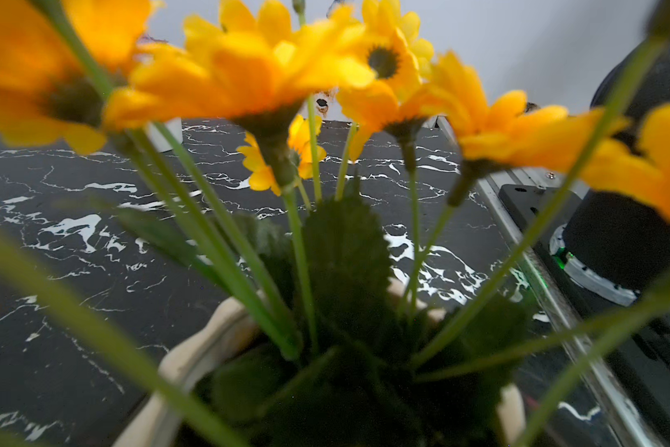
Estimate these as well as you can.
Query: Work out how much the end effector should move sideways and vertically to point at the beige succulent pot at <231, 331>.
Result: 0.033 m left; 0.010 m up.
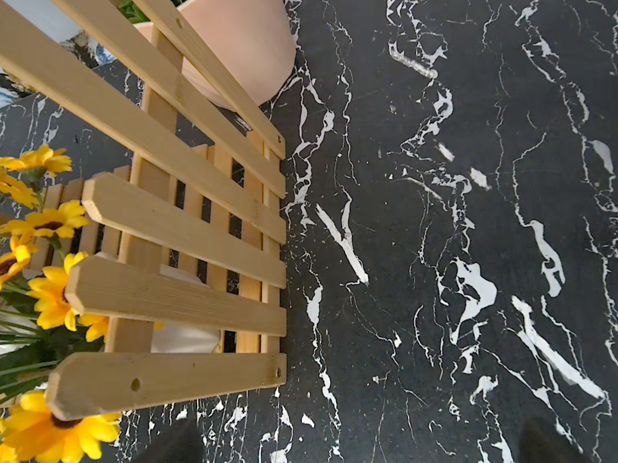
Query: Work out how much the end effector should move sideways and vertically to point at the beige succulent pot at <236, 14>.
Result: 0.099 m left; 0.108 m up.
